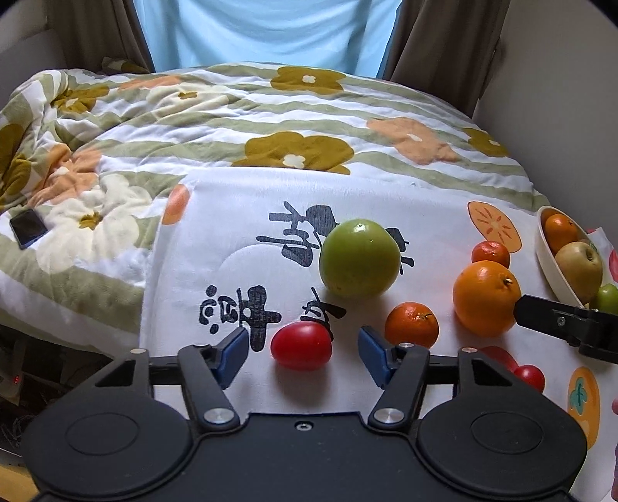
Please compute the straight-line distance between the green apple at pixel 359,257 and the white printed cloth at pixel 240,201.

12.8 centimetres

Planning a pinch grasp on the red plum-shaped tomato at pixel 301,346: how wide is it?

3.7 centimetres

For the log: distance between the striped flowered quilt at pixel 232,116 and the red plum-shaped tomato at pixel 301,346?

75.7 centimetres

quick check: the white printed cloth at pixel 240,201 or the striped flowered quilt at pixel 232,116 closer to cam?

the white printed cloth

